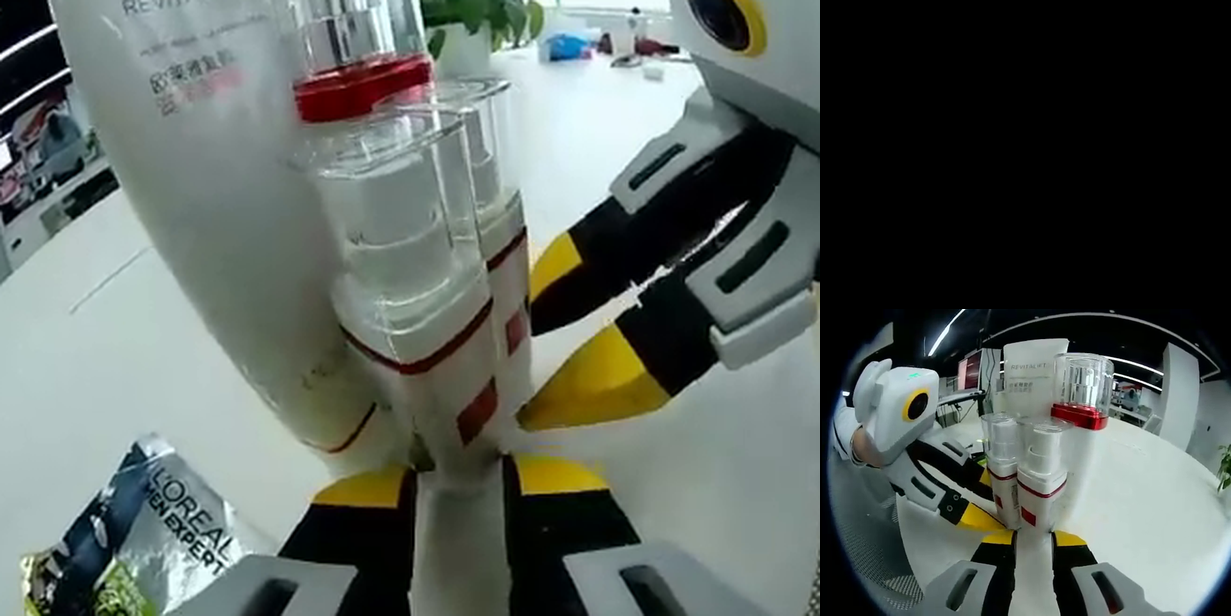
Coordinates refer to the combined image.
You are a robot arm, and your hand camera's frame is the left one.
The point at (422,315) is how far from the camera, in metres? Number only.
0.076
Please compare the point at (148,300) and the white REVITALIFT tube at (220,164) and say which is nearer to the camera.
white REVITALIFT tube at (220,164)
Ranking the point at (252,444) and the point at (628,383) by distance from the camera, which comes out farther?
point at (252,444)
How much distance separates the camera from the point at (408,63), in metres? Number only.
0.089
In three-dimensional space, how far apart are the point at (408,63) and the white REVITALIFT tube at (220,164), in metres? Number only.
0.055
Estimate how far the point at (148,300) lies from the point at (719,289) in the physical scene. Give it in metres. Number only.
0.372
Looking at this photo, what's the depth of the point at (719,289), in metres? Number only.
0.078
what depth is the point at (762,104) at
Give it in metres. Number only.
0.069
